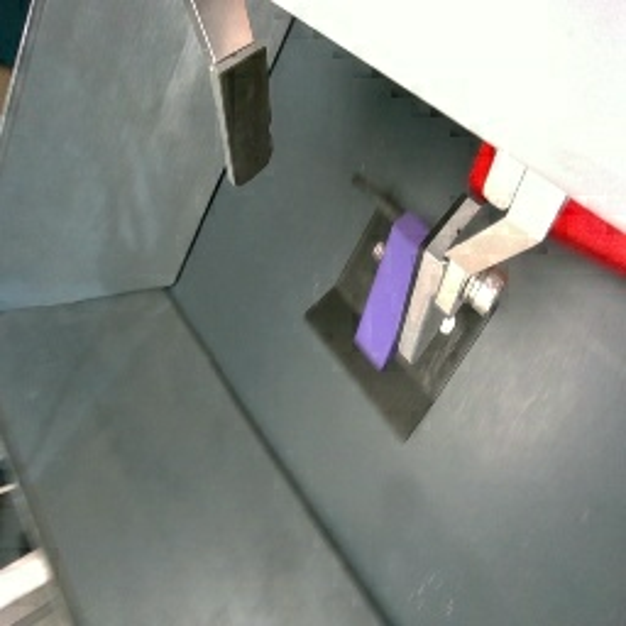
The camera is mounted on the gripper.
The distance from the camera to the surface at (140, 451) is 15.7 in.
Measured from the camera, the surface at (475, 590) is 12.3 in away.
The surface at (453, 189) lies at a distance from the surface at (140, 451) of about 14.2 in.
The distance between the lens and the surface at (453, 189) is 12.5 in.
Measured in 3D, the distance from the surface at (59, 228) to the surface at (399, 133) is 15.2 in.
In the real scene, the surface at (279, 536) and the surface at (475, 590) are separated by 6.9 in, point to point.
